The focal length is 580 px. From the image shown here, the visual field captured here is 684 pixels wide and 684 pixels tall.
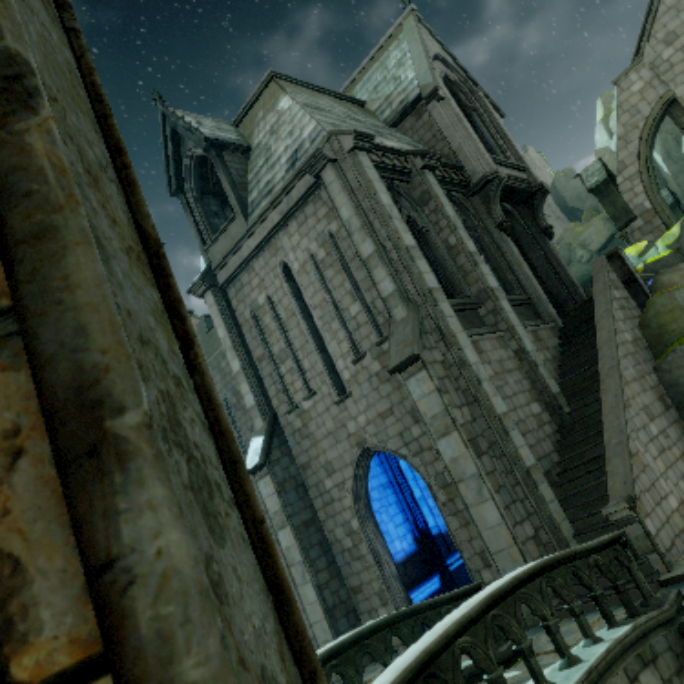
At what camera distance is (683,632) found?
28.8ft

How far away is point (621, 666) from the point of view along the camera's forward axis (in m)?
7.42

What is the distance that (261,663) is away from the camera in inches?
35.1

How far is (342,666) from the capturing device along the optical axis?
8938 mm

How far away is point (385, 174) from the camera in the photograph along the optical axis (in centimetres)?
1722

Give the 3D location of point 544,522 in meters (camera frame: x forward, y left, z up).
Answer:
(12.60, -4.37, -3.79)

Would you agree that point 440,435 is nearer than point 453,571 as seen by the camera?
Yes

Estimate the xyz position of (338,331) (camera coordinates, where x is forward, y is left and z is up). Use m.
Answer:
(16.61, 0.05, 0.39)

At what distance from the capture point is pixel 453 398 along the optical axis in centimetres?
1337

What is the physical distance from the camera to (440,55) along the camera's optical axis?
23.5 meters

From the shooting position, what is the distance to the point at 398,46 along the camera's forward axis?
2386cm

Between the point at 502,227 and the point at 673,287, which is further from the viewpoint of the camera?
the point at 502,227

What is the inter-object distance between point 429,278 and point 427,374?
8.57 ft

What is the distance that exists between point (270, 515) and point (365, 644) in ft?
28.6

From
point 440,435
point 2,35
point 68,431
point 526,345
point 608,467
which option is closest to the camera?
point 68,431

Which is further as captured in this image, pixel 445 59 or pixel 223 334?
pixel 445 59

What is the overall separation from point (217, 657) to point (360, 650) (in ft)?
31.5

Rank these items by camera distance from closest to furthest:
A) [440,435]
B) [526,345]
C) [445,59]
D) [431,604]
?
[431,604], [440,435], [526,345], [445,59]

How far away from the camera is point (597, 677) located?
6.95 metres

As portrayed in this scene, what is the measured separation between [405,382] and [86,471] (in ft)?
43.6

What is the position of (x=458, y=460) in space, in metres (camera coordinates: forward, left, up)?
(13.00, -2.62, -2.55)

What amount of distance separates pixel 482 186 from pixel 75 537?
2101 cm

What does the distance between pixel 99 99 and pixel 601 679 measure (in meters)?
8.14
